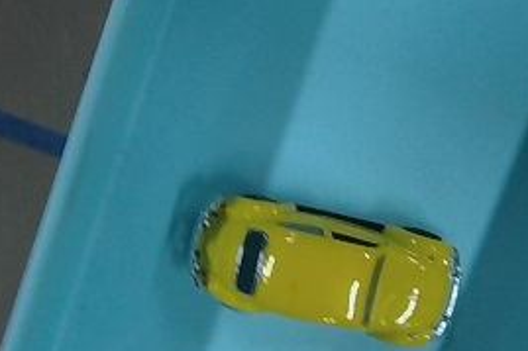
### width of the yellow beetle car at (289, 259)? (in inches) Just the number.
1.8

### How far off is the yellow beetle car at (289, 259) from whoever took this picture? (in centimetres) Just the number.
35.6

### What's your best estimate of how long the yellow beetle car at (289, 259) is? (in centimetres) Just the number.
11.0

